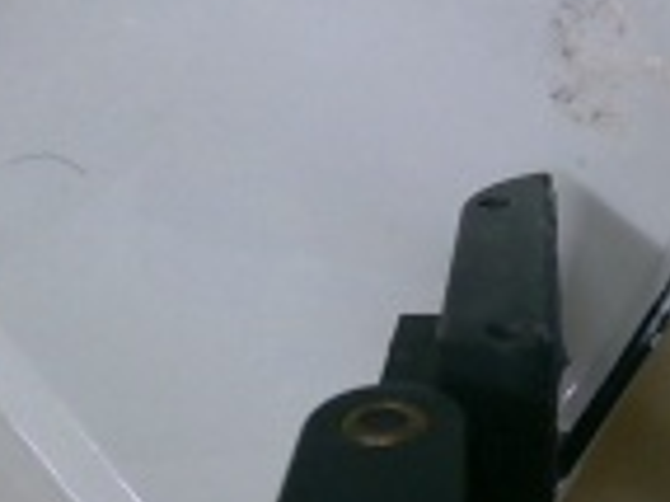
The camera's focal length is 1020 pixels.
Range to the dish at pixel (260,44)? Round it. Close to 14cm.
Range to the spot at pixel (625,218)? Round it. Close to 10cm.
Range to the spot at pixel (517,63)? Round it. Close to 12cm.
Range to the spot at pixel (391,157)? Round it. Close to 13cm.
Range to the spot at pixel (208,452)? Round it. Close to 14cm.
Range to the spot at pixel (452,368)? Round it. Close to 8cm.
